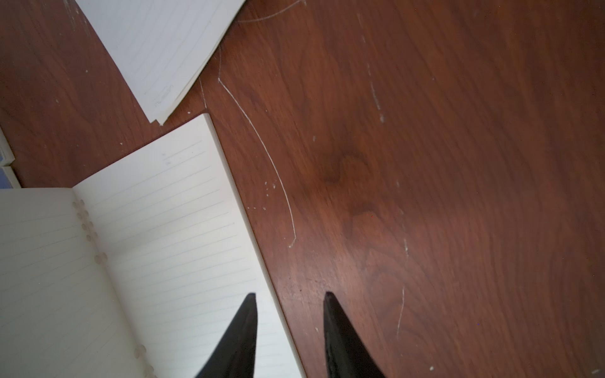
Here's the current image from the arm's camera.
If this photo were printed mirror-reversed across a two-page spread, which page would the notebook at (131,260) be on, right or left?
right
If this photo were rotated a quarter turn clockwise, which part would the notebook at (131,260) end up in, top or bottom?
top
